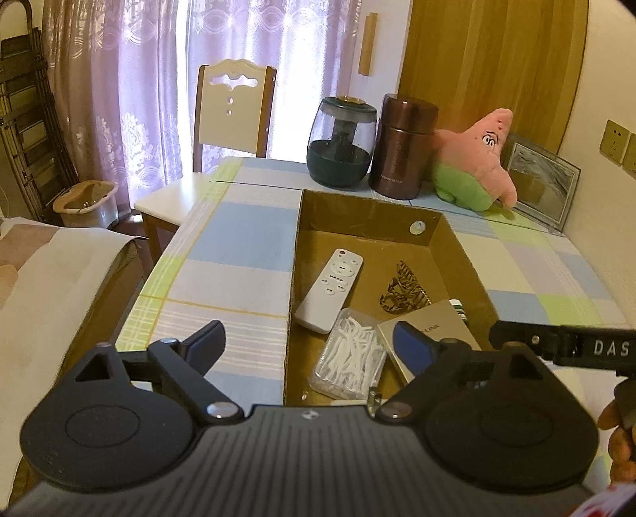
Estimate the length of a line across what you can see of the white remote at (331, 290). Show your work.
Physical span ≈ 3.8 cm
Endpoints: (314, 282), (346, 298)
Span in pixels = √((346 - 314)² + (298 - 282)²) = 36 px
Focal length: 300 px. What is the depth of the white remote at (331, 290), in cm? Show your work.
Depth = focal length · physical span / span in pixels = 300 · 3.8 / 36 = 31.7 cm
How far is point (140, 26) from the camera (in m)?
0.960
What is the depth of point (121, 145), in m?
1.361
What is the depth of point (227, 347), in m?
0.266
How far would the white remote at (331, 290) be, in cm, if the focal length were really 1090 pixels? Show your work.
Depth = focal length · physical span / span in pixels = 1090 · 3.8 / 36 = 115.1 cm
